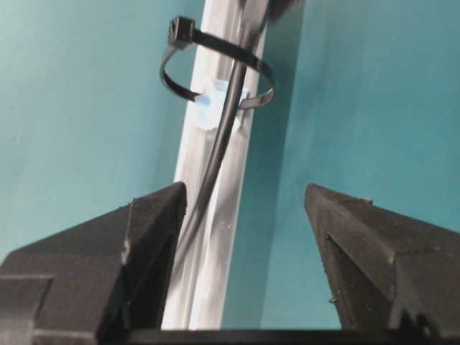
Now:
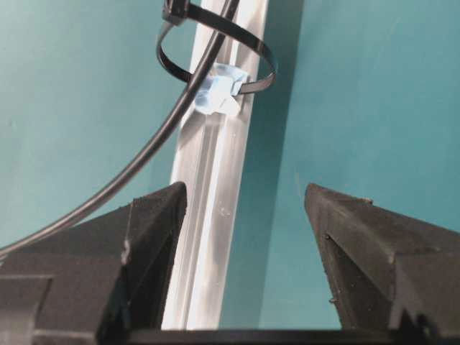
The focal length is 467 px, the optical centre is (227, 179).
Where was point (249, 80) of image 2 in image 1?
[249, 96]
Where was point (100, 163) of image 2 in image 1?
[105, 177]
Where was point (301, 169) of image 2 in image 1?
[301, 181]
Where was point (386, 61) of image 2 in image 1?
[384, 74]
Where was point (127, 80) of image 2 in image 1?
[131, 96]
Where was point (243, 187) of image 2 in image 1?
[244, 199]
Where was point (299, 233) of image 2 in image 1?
[299, 244]
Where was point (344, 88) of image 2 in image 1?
[343, 101]
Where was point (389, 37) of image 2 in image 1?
[386, 50]
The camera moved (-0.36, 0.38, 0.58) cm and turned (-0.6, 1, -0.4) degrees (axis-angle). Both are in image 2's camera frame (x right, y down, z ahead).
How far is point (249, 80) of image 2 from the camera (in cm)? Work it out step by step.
Same point in image 1: (249, 96)
Lens distortion: small
Corrected for the turn = (249, 96) rotated by (0.6, -1, 0.4) degrees = (241, 91)
Parallax in y = 91 - 80 = 11 px
Pixels from centre = 91 - 179 = -88 px
Depth = (focal length * move down - pixels from centre * move ahead) / parallax = (467 * 0.38 - (-88) * 0.58) / 11 = (177.46 - (-51.04)) / 11 = 228.5 / 11 = 20.8 cm
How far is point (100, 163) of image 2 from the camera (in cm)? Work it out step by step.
Same point in image 1: (105, 177)
Lens distortion: small
Corrected for the turn = (105, 177) rotated by (0.6, -1, 0.4) degrees = (96, 171)
Parallax in y = 171 - 163 = 8 px, too small to triangulate
Depth ~ 22.2 cm
